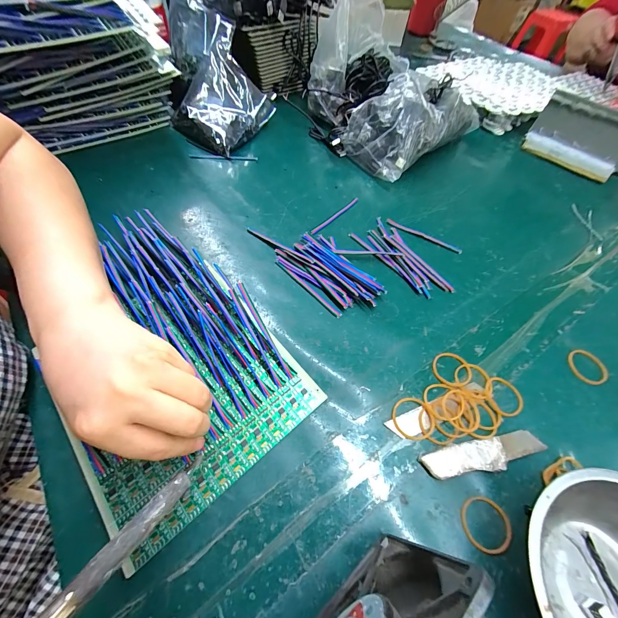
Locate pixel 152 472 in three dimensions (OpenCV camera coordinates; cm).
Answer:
(-11.1, 11.6, 20.1)

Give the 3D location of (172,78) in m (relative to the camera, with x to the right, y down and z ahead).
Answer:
(-0.211, -0.357, 0.439)

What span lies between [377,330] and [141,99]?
488 mm

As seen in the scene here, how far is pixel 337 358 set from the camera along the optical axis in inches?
10.14

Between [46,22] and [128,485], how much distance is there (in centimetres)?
45.5

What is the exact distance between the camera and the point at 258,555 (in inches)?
7.08

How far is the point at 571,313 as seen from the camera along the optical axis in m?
0.304

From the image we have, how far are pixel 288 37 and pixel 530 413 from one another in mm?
654

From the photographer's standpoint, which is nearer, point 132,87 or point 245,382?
point 245,382

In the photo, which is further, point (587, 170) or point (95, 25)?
point (587, 170)

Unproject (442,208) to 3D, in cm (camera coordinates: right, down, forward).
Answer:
(18.6, -14.0, 39.5)

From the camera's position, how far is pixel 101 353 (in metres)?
0.169

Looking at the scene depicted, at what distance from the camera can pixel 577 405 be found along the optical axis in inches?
9.80

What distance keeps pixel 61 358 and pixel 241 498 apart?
14.6cm

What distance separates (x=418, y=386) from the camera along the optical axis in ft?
0.816

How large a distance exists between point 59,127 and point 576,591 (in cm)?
70.3

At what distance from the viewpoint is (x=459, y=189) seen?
0.418m

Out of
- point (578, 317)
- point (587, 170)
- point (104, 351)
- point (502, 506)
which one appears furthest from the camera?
point (587, 170)

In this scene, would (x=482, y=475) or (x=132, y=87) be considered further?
(x=132, y=87)

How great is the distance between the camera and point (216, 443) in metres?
0.214

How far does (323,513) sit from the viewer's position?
196mm

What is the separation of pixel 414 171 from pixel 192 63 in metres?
0.387

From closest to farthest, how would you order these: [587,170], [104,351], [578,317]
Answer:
[104,351] → [578,317] → [587,170]
